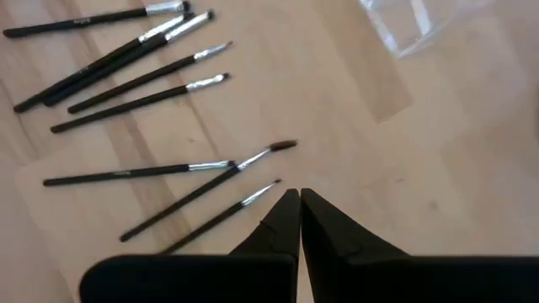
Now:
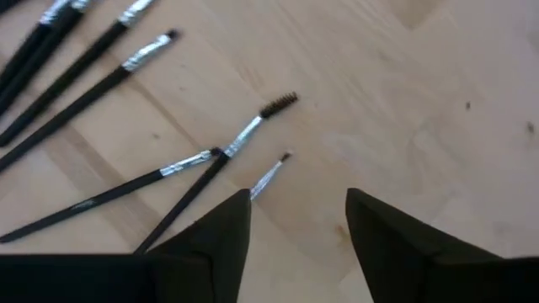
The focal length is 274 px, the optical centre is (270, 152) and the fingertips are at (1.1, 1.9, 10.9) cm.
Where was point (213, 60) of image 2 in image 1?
[248, 101]
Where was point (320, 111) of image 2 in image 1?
[308, 156]
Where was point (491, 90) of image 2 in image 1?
[414, 175]
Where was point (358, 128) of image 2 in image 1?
[328, 175]
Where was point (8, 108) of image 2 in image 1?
[87, 86]
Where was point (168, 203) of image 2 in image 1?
[184, 190]
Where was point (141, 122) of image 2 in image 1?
[184, 127]
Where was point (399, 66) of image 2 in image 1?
[364, 142]
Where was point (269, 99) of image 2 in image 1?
[278, 139]
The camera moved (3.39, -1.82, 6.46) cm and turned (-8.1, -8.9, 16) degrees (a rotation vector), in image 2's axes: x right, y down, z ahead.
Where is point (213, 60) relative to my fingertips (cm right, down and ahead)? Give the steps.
Match in image 1: (248, 101)
Lens distortion: small
Without the rotation = (248, 101) rotated by (8.1, 8.9, -16) degrees = (271, 63)
Disparity in x = 271 - 213 = 58 px
Pixels from centre = 271 - 270 = 1 px
Depth = (focal length · move right - pixels from centre · move ahead) / disparity = (274 · 3.39 - 1 · 6.46) / 58 = (928.86 - 6.46) / 58 = 922.4 / 58 = 15.9 cm
Right of the camera = (x - centre x) · depth / focal length = (213 - 270) · 15.9 / 274 = -3.3 cm
Down from the camera = (y - centre y) · depth / focal length = (60 - 152) · 15.9 / 274 = -5.3 cm
Offset = (right, down, depth) - fingertips = (-3.3, -5.3, 15.9) - (1.1, 1.9, 10.9) = (-4.4, -7.2, 5.0) cm
If I closed now, would that point be between the fingertips? no
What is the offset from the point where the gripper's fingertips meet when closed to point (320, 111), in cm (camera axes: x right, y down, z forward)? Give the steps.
Match in image 1: (308, 156)
Lens distortion: small
Without the rotation = (308, 156) rotated by (8.1, 8.9, -16) degrees = (347, 100)
Disparity in x = 347 - 320 = 27 px
Pixels from centre = 347 - 270 = 77 px
Depth = (focal length · move right - pixels from centre · move ahead) / disparity = (274 · 3.39 - 77 · 6.46) / 27 = (928.86 - 497.42) / 27 = 431.44 / 27 = 16.0 cm
Right of the camera = (x - centre x) · depth / focal length = (320 - 270) · 16.0 / 274 = 2.9 cm
Down from the camera = (y - centre y) · depth / focal length = (111 - 152) · 16.0 / 274 = -2.4 cm
Offset = (right, down, depth) - fingertips = (2.9, -2.4, 16.0) - (1.1, 1.9, 10.9) = (1.8, -4.3, 5.1) cm
If I closed now, would that point be between the fingertips? no
